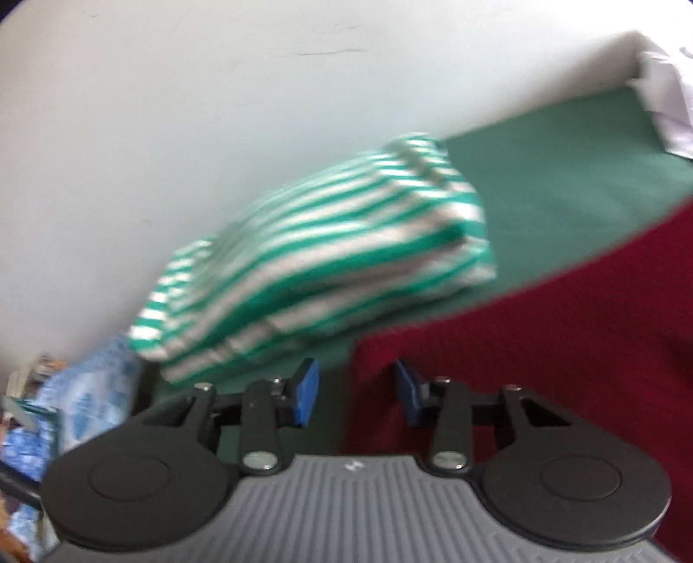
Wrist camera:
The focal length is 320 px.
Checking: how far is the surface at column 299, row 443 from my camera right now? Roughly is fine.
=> 16 cm
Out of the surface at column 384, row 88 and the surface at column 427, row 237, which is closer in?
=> The surface at column 427, row 237
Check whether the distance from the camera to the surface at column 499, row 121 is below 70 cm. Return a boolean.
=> True
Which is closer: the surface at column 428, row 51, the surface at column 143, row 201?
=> The surface at column 428, row 51
